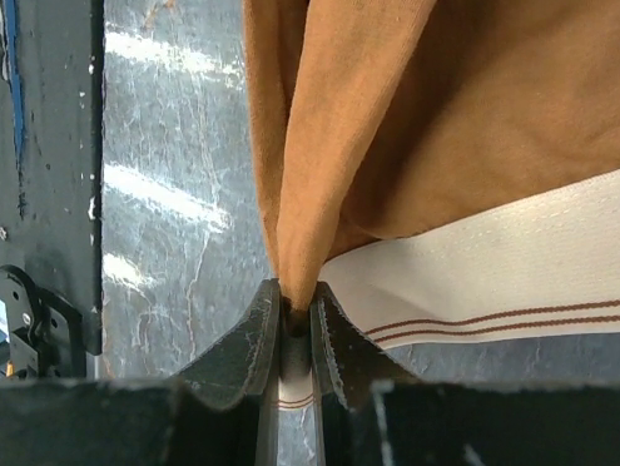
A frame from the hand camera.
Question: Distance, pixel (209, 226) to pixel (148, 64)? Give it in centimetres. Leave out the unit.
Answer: 7.3

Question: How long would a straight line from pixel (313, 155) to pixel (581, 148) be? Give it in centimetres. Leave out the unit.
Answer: 6.2

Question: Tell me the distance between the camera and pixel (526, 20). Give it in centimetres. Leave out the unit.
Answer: 11.3

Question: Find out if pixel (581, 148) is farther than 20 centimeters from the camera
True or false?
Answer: false

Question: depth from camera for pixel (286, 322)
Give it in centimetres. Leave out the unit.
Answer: 12.5

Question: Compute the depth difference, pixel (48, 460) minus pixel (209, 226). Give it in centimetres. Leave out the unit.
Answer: -18.2

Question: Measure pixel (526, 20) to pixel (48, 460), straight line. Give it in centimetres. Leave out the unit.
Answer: 12.4

